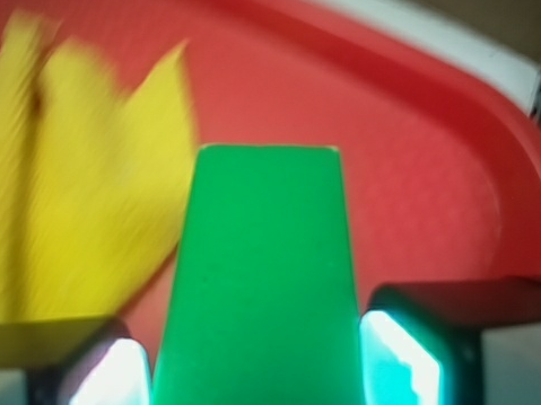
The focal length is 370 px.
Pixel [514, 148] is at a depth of 5 inches.
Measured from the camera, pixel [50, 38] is 6 inches away.
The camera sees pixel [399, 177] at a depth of 6 inches.
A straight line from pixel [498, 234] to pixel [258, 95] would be 4 inches long.
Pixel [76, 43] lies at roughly 6 inches from the camera.
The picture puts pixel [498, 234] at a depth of 5 inches.
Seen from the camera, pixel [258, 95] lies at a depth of 6 inches.
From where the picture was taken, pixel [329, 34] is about 6 inches away.
